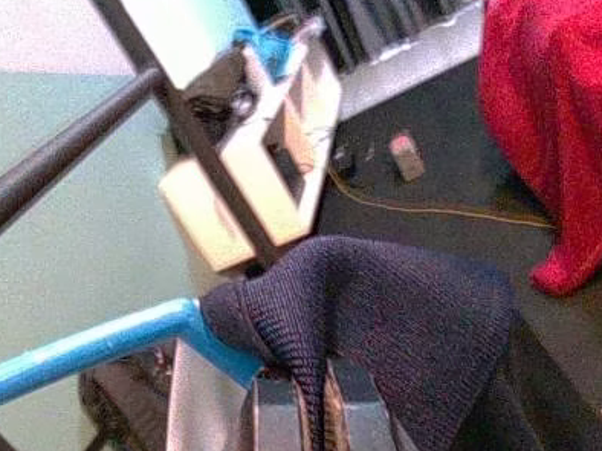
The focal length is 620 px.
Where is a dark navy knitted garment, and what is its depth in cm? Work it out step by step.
Position in the image: (420, 317)
Endpoints: (222, 286), (489, 376)
Span in pixels = sqrt((489 - 222)^2 + (376 - 286)^2) = 282 px
Real span: about 4.8 cm
Distance from the camera = focal length * real span / span in pixels = 620 * 4.8 / 282 = 10.6 cm
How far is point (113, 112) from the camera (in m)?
0.446
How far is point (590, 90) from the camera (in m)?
1.050
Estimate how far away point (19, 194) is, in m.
0.295
